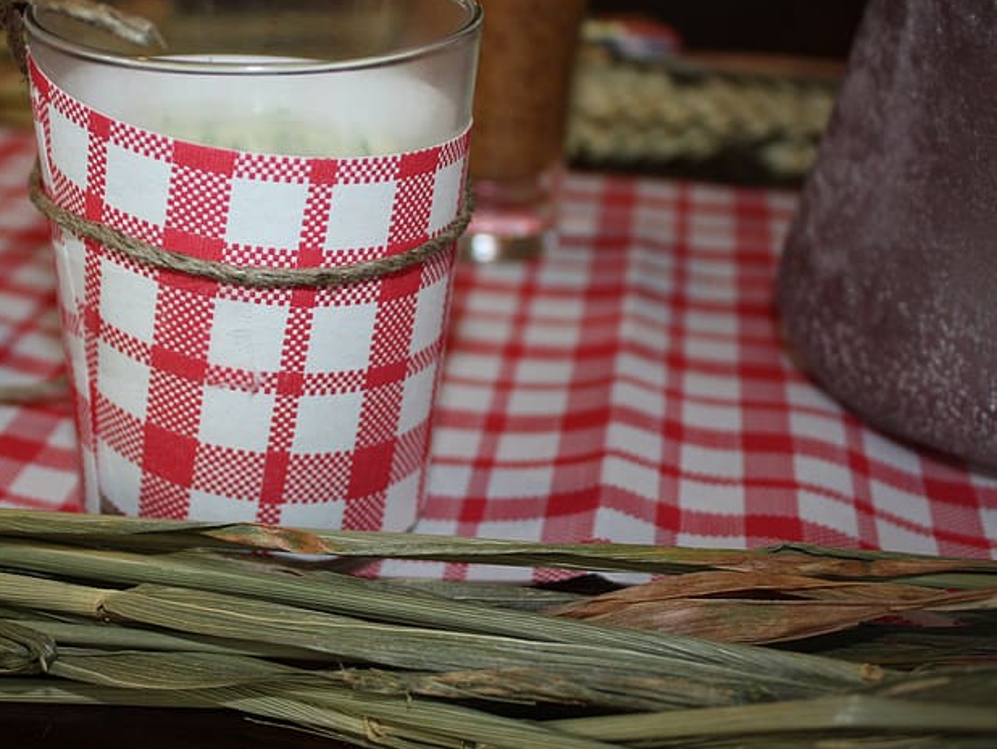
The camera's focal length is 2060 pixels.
range to the glass candle holder - 13 inches
camera-nearest of the glass rim at (265,65) and the brown beverage - The glass rim
the knotted twine loop camera depth - 13 inches
distance between the brown beverage at (520,62) and the glass rim at (265,65) - 6 inches
